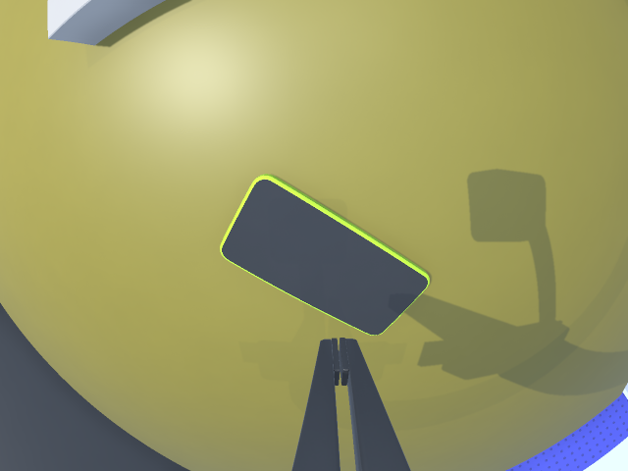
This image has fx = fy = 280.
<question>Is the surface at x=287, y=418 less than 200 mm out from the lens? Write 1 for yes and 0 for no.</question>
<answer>0</answer>
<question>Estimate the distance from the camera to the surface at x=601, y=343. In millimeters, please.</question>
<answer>~231 mm</answer>
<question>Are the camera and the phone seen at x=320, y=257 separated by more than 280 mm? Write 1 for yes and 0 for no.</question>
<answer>0</answer>
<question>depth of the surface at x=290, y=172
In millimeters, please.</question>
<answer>~167 mm</answer>
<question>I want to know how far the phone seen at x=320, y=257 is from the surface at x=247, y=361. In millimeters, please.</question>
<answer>~138 mm</answer>
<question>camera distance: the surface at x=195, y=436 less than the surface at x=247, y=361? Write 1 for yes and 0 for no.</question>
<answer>0</answer>
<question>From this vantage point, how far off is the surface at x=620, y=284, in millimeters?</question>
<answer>~189 mm</answer>
